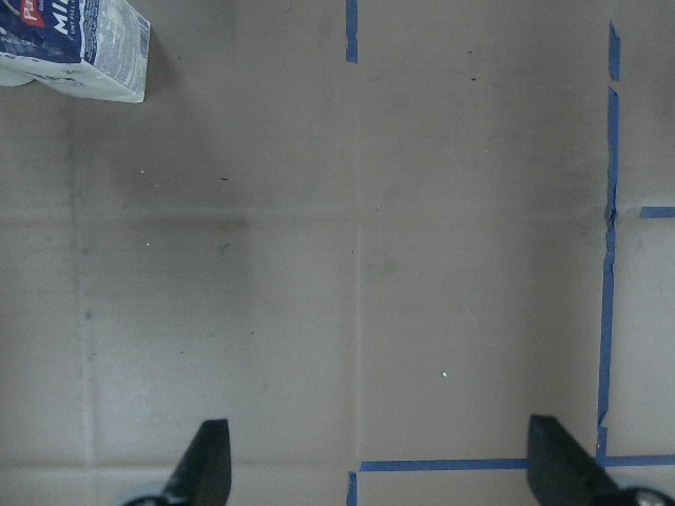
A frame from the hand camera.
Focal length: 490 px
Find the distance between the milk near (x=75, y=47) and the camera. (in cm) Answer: 31.4
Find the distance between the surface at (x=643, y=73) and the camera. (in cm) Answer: 42.7
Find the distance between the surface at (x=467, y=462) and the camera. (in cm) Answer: 45.2
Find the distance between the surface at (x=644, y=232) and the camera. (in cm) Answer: 43.8
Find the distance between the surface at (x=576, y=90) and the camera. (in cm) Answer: 42.7
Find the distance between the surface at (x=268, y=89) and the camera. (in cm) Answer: 42.3
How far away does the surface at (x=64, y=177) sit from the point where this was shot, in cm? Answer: 42.5
